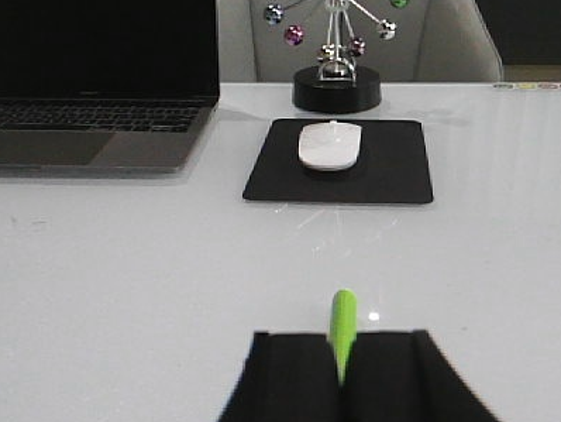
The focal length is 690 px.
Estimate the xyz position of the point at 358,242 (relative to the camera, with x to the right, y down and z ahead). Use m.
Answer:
(0.060, 0.024, 0.525)

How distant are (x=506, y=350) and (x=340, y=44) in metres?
0.49

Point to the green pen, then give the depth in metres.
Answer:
[343,328], 0.411 metres

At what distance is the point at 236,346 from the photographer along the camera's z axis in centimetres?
41.9

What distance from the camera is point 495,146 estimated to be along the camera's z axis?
691 mm

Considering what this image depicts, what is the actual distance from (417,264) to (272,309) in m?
0.11

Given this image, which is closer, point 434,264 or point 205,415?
point 205,415

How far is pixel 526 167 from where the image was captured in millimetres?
642

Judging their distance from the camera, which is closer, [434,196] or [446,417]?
[446,417]

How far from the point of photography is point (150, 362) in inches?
16.12

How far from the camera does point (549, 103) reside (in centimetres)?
80.0

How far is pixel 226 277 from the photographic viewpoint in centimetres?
48.9

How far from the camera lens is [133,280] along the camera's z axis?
19.27 inches

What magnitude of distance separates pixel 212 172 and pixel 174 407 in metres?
0.31

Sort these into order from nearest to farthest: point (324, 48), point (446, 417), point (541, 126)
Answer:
point (446, 417)
point (541, 126)
point (324, 48)

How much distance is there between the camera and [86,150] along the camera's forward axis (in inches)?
26.72

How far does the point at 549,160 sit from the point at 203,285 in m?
0.37

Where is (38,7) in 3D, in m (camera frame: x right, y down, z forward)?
(-0.271, -0.229, 0.804)
